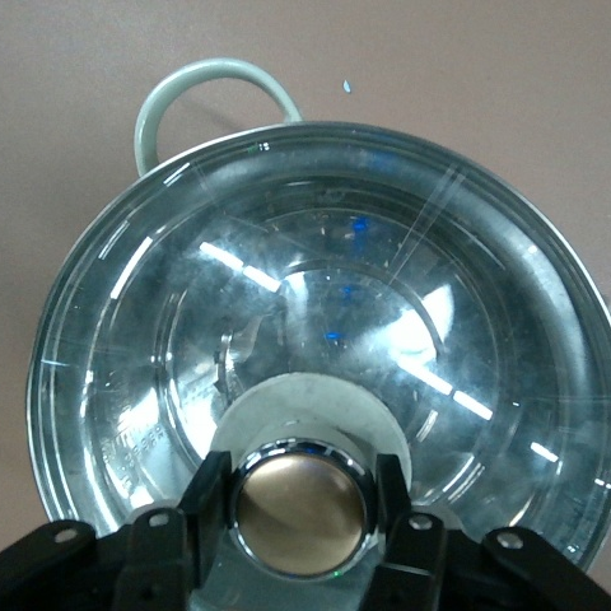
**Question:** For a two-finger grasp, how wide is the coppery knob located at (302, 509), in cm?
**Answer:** ~3.8 cm

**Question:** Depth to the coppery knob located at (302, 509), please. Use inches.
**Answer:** ~5.5 in

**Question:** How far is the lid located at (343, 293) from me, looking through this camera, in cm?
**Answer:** ~29.3 cm

